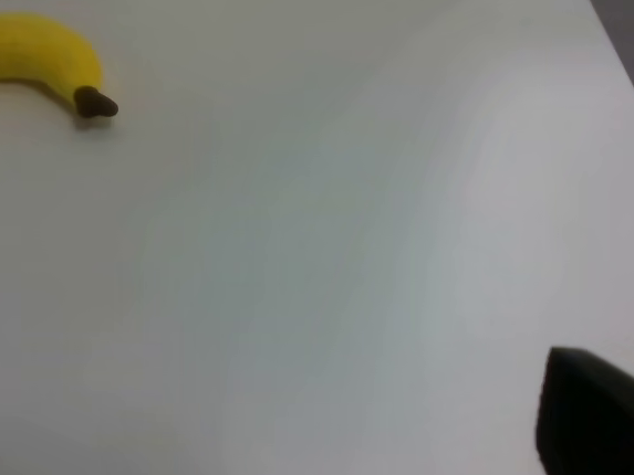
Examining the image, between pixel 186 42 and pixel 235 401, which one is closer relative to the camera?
pixel 235 401

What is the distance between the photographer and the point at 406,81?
549 millimetres

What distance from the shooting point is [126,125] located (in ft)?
1.68

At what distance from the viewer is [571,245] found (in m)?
0.46

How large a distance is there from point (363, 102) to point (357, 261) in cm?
15.1

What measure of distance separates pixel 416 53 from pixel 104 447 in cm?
38.9

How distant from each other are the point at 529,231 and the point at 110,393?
0.944 ft

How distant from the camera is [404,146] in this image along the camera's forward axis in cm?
50.6

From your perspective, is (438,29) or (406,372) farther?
(438,29)

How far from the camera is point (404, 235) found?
0.46 meters

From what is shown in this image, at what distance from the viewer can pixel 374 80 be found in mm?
549

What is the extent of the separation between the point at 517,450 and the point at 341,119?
27.1 cm

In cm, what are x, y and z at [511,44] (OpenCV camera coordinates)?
(16.3, -16.1, 57.9)

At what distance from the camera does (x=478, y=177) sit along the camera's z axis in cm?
49.0

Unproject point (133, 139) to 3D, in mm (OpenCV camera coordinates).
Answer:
(-135, -72, 504)

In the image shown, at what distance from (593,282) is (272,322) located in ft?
0.68

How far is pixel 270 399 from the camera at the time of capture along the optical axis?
1.264 ft

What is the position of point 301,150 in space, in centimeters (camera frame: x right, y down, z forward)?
(-1.1, -6.4, 50.2)

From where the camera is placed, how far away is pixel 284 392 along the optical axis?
388mm

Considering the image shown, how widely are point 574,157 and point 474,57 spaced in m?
0.12

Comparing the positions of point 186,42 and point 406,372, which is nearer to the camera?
point 406,372
